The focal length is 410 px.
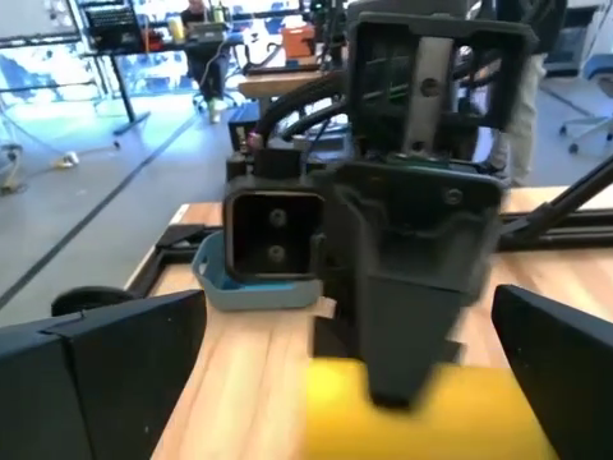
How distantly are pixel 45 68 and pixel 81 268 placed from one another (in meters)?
3.216

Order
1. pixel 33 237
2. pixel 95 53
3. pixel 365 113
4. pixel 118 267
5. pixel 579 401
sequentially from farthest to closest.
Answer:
pixel 95 53, pixel 33 237, pixel 118 267, pixel 365 113, pixel 579 401

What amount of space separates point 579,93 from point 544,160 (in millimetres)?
1818

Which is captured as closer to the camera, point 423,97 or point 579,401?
point 579,401

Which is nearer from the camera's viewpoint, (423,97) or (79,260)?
(423,97)

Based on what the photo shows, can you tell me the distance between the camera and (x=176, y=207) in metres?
2.681

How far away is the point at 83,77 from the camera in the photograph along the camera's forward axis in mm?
4369

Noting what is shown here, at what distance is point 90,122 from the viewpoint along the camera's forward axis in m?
4.485

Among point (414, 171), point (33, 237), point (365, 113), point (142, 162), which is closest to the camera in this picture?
point (414, 171)

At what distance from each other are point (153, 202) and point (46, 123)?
2.718 m

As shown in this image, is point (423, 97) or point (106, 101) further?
point (106, 101)

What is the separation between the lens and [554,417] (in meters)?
0.083

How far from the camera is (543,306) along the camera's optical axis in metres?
0.089

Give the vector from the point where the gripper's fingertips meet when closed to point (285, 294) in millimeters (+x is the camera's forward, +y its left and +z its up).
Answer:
(371, 36, -55)

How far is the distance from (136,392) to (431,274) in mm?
75

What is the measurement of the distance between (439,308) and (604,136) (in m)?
3.643

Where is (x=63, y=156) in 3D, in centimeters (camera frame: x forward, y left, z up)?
(352.8, 207.4, 62.6)

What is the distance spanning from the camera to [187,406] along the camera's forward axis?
15.41 inches

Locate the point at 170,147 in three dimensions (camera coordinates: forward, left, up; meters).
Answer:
(3.731, 1.223, 0.740)

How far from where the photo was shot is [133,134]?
416.7cm

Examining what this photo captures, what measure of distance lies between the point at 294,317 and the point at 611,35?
4598 mm

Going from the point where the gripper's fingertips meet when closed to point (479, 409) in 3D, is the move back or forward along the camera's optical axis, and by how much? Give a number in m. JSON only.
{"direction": "back", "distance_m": 0.021}

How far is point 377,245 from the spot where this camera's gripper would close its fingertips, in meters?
0.021

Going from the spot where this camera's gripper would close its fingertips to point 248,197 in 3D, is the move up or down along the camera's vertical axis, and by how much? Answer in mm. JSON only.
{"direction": "up", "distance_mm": 34}

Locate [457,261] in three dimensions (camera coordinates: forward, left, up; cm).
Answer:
(11.3, -4.2, -0.9)

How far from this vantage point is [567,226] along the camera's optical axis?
22.50 inches

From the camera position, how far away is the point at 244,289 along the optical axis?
0.478m
